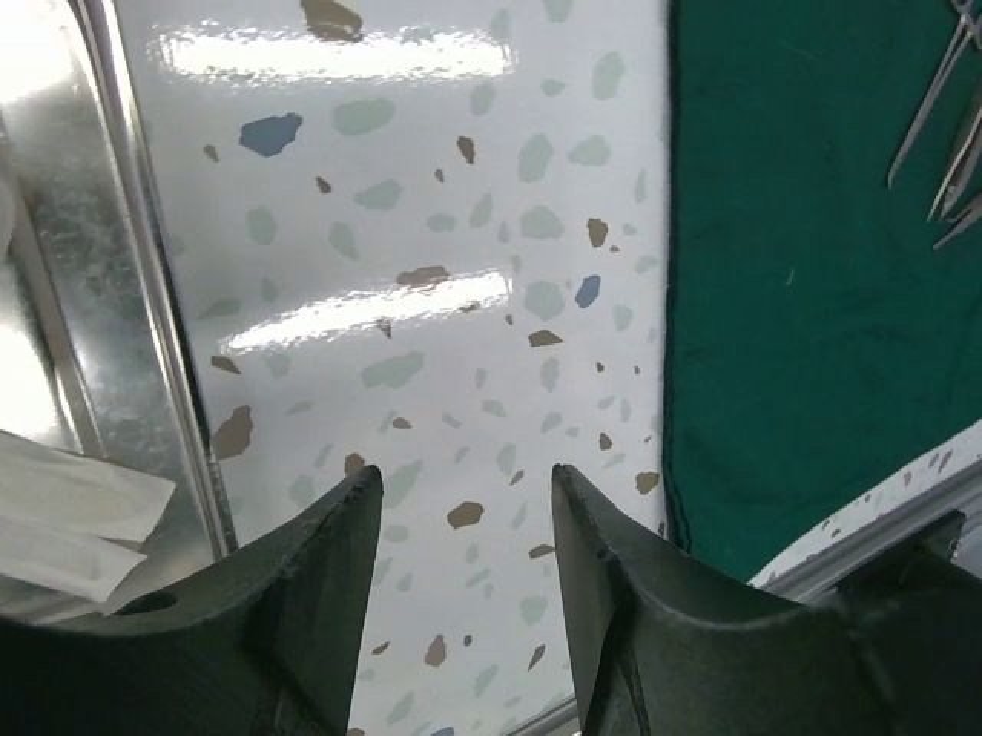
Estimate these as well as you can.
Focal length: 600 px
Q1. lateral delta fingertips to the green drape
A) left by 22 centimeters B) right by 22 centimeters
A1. B

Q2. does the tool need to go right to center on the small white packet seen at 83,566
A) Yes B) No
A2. B

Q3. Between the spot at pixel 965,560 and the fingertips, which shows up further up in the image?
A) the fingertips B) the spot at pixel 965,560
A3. A

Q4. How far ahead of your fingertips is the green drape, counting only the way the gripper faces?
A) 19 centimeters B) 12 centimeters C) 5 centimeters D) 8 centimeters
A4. A

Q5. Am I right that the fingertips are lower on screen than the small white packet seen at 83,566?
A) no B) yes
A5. A

